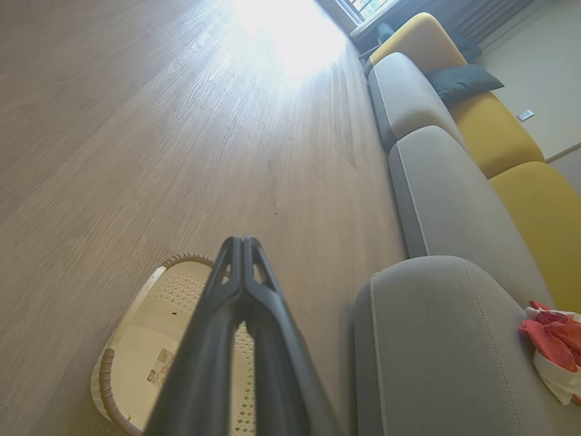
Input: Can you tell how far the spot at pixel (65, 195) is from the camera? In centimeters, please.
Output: Somewhere near 46.6 cm.
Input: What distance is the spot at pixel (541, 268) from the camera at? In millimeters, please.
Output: I'd estimate 1458 mm.
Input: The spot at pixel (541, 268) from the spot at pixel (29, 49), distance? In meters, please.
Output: I get 2.005 m.
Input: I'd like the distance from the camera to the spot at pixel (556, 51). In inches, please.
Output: It's about 94.4 in away.
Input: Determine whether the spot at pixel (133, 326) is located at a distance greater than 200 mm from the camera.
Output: yep
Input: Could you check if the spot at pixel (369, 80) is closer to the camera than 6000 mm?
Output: yep
